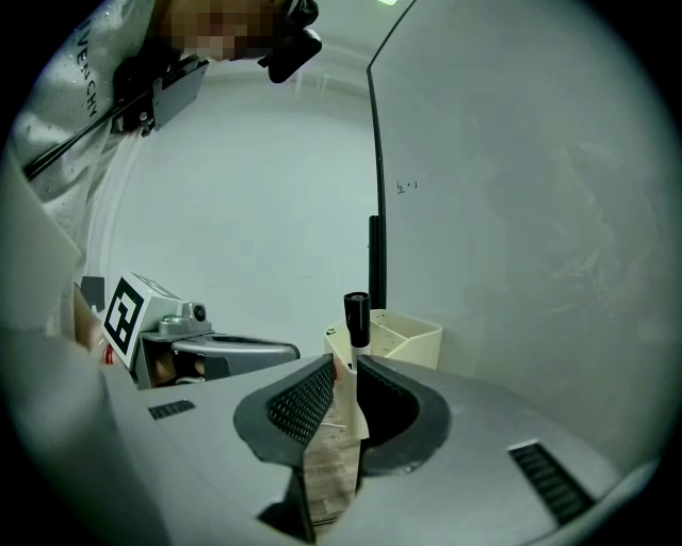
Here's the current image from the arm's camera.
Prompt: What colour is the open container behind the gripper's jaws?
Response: The container is cream.

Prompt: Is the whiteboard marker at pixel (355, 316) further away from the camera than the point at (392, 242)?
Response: no

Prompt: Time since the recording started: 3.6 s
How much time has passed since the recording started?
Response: 3.6 seconds have passed since the recording started.

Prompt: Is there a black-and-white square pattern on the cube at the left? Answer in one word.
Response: Yes

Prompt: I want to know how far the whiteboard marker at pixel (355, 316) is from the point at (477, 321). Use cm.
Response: 12.1 centimeters

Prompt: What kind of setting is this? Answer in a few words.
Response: Indoors, beside a whiteboard

